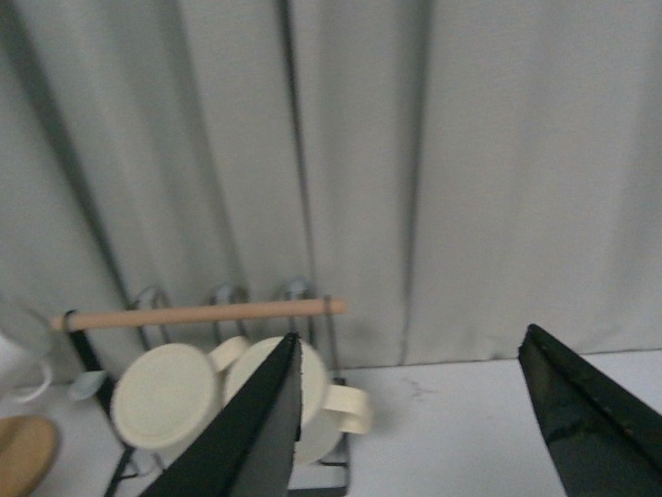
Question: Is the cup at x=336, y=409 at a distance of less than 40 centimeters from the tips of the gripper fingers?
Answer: yep

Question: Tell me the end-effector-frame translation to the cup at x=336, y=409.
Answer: left: 2.2 centimeters, down: 19.0 centimeters, forward: 13.2 centimeters

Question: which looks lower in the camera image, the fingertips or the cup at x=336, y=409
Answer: the cup at x=336, y=409

